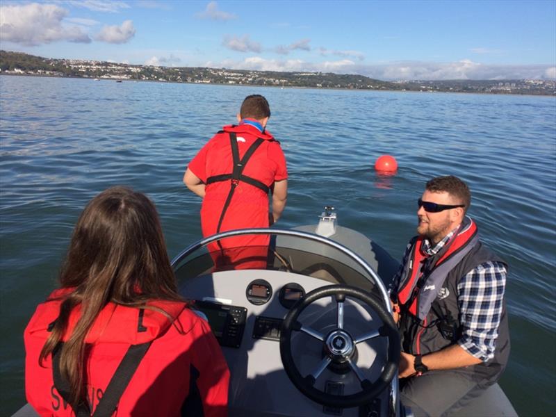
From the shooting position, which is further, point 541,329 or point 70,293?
point 541,329

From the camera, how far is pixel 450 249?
238 cm

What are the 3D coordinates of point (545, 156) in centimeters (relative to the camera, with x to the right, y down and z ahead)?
(981, -190, 1425)

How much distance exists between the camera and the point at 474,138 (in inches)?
715

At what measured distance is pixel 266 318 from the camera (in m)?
2.03

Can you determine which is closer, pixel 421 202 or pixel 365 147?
pixel 421 202

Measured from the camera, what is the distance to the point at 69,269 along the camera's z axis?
4.41 ft

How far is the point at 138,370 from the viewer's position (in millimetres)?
1180

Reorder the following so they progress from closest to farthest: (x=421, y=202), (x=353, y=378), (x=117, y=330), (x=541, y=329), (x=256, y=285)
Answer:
(x=117, y=330), (x=353, y=378), (x=256, y=285), (x=421, y=202), (x=541, y=329)

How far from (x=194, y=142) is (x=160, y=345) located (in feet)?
44.1

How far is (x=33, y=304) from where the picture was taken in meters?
4.28

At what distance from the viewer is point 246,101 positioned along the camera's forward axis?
10.6 feet

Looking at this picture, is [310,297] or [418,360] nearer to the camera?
[310,297]

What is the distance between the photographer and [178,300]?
53.2 inches

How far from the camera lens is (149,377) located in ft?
3.91

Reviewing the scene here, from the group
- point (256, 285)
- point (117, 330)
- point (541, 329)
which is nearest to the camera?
point (117, 330)

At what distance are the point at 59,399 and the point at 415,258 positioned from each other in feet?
7.23

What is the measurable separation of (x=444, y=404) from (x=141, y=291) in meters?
1.97

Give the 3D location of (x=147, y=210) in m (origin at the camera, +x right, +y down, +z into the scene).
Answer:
(-0.45, 0.01, 1.34)

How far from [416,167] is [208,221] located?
389 inches

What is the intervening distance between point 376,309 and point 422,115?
32473 mm

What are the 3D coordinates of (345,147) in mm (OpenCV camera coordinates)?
(2462, -2233, 14258)

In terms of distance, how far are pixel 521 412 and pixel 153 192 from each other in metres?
7.09
